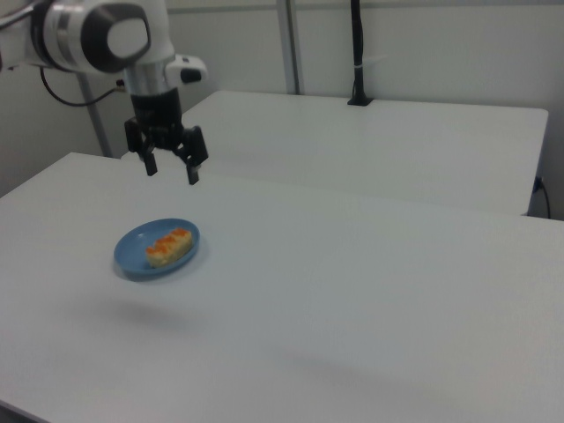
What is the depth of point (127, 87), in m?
0.83
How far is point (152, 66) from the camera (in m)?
0.80
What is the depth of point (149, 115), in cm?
84.5
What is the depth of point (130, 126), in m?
0.91
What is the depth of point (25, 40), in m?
0.73
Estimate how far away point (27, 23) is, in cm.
72.7
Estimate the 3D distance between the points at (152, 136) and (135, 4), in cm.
22.0
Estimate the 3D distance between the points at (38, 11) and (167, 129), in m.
0.25
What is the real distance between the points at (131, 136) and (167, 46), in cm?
18.6
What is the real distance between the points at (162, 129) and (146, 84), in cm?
9.2
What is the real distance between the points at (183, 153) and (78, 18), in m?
0.27
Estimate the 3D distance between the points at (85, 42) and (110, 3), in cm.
6.7
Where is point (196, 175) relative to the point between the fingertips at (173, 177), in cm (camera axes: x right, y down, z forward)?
4.8, -0.1, -3.5
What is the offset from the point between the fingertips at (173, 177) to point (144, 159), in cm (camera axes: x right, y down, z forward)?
-5.0, -3.1, -0.5
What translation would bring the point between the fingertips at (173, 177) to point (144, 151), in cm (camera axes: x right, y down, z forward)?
-4.5, -4.5, -2.0
